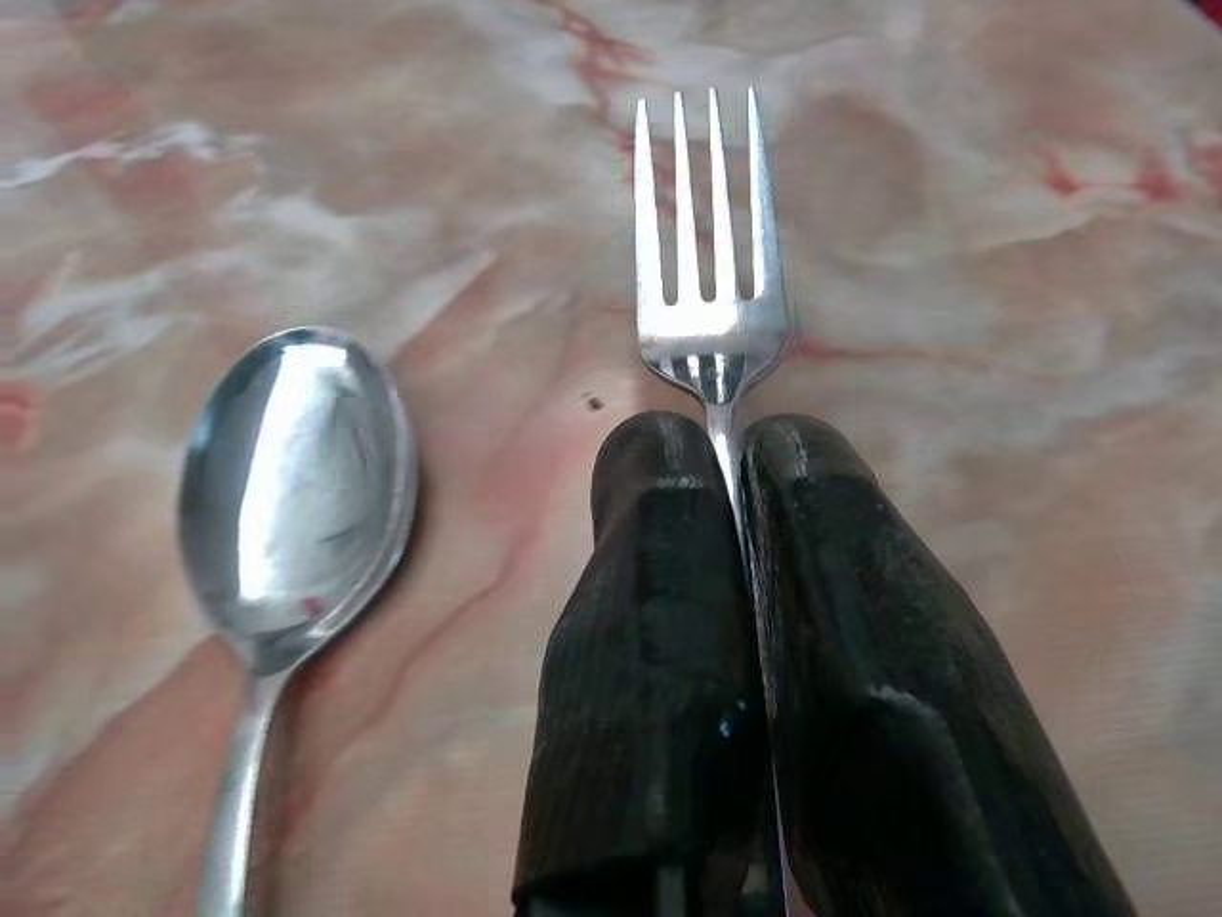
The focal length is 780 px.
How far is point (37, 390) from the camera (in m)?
0.172
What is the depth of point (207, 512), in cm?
13.2
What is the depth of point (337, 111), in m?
0.235
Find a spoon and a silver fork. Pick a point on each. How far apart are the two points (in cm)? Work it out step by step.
Spoon: at (298, 469), depth ≈ 13.1 cm
Silver fork: at (715, 344), depth ≈ 12.8 cm
Offset in the image plane ≈ 7.3 cm
Depth offset = 13.1 - 12.8 = 0.3 cm
Distance = sqrt(offset in the image plane^2 + depth offset^2) = sqrt(7.3^2 + 0.3^2) = 7.3 cm
